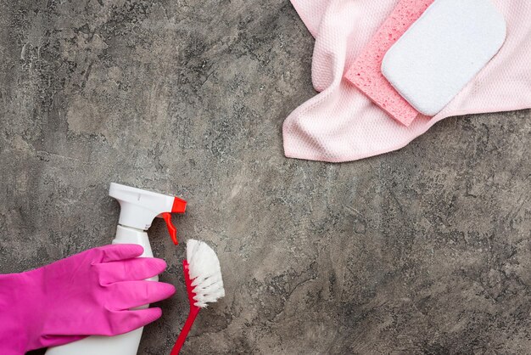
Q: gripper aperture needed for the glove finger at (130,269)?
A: Approx. 26 millimetres
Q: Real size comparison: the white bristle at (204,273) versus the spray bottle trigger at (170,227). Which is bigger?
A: The white bristle
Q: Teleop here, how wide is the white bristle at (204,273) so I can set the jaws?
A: Approx. 38 millimetres
